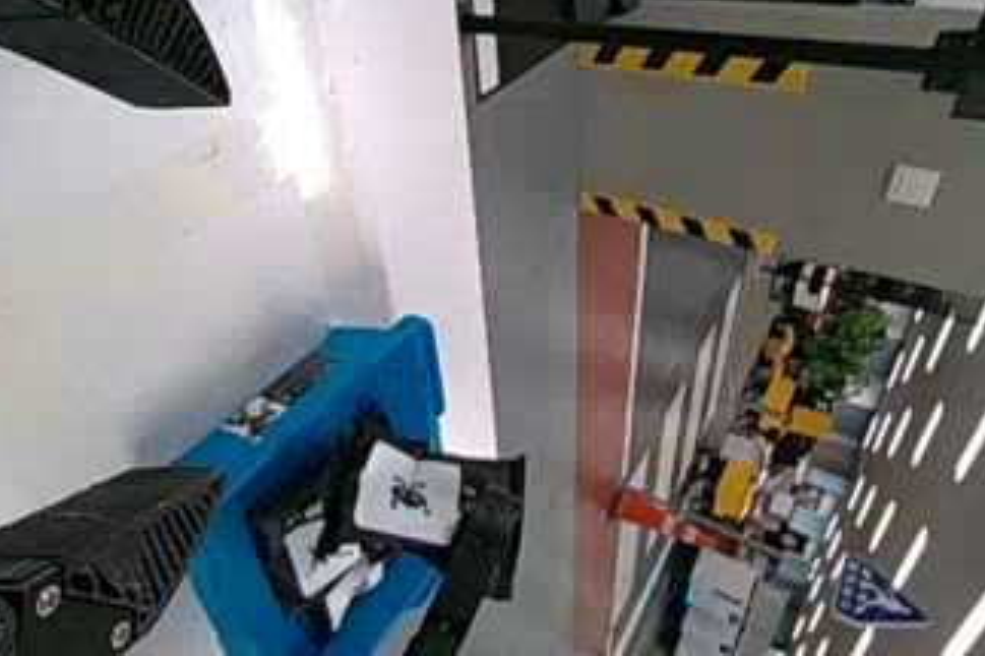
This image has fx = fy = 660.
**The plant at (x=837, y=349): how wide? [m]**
Looks like 0.961m.

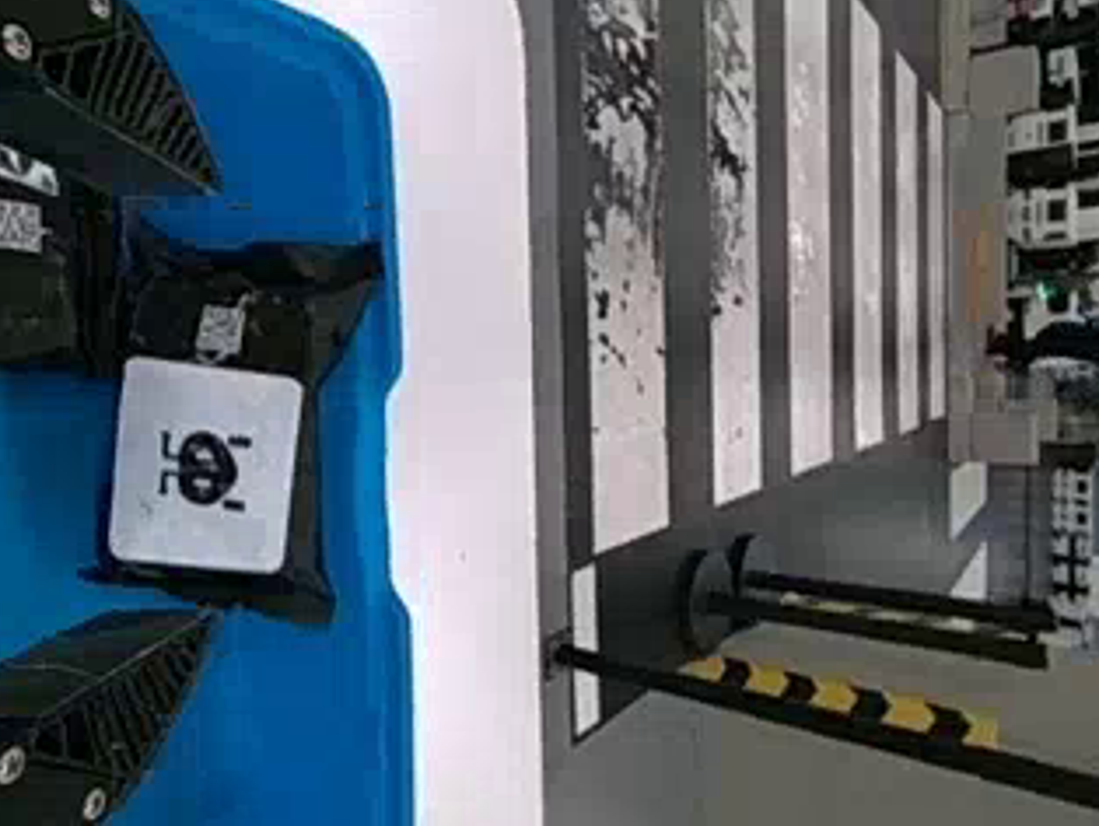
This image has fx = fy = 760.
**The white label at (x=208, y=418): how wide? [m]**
Looks like 0.055m.

